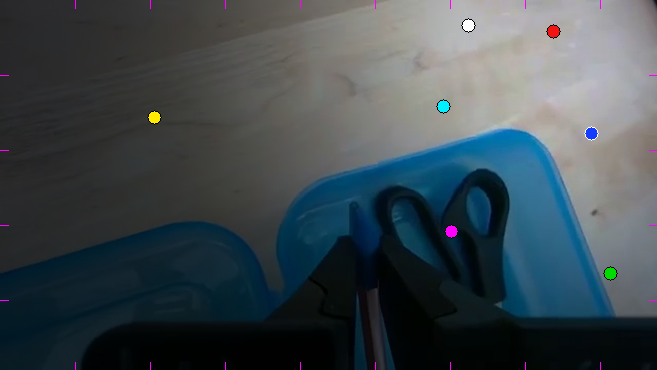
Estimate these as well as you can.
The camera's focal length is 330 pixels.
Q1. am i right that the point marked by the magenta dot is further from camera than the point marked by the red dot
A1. no

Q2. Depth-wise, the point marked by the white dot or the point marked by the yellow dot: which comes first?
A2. the point marked by the yellow dot

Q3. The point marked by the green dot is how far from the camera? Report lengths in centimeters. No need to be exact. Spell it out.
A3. twenty-seven centimetres

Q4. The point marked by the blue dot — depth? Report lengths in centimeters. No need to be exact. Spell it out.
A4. thirty centimetres

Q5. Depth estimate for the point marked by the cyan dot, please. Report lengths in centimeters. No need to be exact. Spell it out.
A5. twenty-five centimetres

